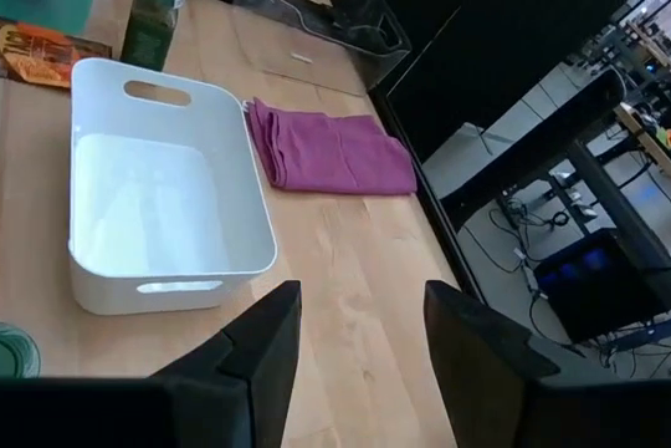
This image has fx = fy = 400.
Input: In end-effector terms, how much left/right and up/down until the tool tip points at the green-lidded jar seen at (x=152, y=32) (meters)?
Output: left by 0.18; up by 0.10
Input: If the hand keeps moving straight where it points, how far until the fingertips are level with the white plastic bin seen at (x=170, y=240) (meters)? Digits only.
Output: 0.23
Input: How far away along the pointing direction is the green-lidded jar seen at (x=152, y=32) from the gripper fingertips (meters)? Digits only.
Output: 0.34
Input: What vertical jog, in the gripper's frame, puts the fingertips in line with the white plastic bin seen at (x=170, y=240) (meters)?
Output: down by 0.08
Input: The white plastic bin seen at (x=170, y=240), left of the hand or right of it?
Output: left
